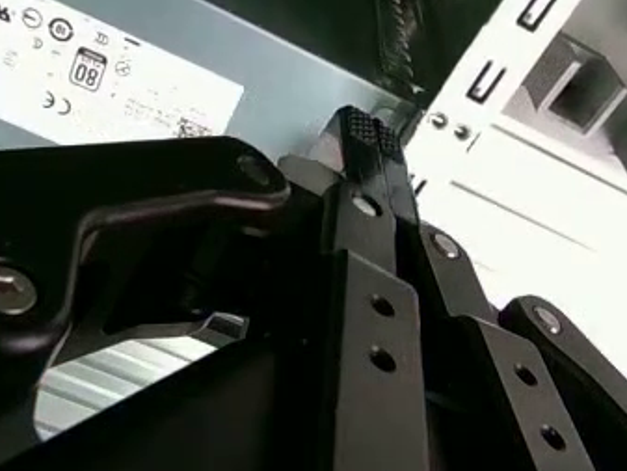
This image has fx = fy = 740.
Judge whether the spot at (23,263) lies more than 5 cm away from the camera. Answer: yes
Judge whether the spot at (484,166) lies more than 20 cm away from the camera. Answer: yes
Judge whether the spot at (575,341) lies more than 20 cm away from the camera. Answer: no
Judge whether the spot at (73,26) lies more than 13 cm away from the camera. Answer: yes
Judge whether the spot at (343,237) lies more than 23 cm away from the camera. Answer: no
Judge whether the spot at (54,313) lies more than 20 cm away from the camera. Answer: no
